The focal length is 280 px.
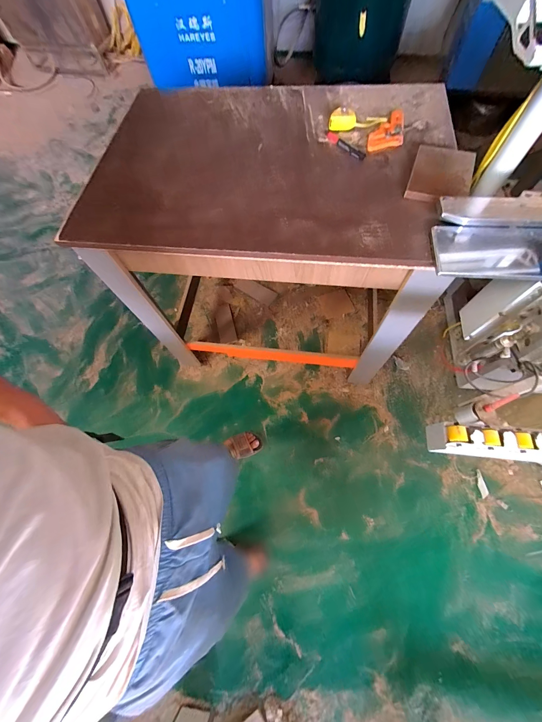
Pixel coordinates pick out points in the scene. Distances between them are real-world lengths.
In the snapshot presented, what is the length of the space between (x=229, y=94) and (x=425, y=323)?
1424mm

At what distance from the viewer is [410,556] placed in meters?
1.134

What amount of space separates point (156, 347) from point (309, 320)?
35.72 inches

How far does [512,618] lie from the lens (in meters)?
1.056

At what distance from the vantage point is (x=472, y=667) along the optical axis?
1.000m

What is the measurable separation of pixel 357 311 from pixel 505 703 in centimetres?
166.0

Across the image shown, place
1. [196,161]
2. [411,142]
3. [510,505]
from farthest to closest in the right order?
[510,505] → [196,161] → [411,142]

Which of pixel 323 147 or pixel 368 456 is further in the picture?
pixel 368 456

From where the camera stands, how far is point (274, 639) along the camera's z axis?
1064 mm

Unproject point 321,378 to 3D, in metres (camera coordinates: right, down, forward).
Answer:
(0.272, 0.095, 1.476)

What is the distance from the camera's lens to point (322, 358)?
1.263 metres

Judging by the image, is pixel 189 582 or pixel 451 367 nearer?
pixel 189 582

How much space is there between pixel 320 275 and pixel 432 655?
141.8 cm

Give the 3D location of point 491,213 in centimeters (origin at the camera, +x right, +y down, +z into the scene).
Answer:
(52.4, -35.0, 65.3)

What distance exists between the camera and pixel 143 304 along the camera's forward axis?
1029 mm

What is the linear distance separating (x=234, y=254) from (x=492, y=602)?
1.586 metres

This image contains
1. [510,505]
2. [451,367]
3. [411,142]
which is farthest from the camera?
[451,367]

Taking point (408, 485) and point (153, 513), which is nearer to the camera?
point (153, 513)

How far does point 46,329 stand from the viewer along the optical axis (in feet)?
5.739

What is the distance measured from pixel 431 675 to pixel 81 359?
215.0 cm

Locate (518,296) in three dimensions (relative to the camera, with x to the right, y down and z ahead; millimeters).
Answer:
(601, -157, 669)

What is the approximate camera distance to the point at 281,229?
0.681 meters

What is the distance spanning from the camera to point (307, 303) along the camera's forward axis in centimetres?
168.4
